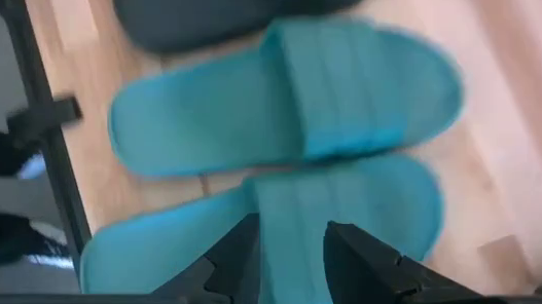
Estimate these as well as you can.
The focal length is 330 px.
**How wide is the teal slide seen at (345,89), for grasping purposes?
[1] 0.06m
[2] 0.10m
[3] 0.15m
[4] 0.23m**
2

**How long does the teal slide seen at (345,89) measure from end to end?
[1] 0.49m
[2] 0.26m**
2

